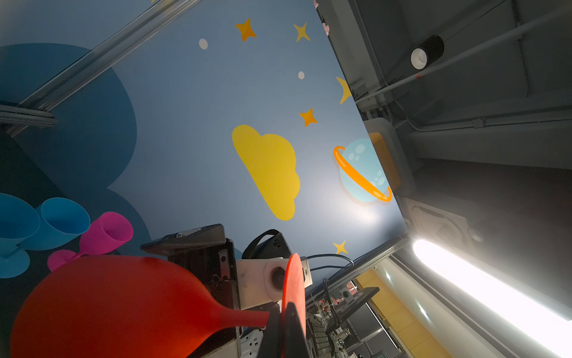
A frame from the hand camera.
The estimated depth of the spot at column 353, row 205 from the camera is 30.8 in.
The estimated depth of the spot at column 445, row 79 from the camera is 92.1 in.
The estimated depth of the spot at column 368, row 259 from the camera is 32.3 in.
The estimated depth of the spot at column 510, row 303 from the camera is 18.4 in.
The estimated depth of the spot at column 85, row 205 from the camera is 26.1 in.
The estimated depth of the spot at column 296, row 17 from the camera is 23.8 in.
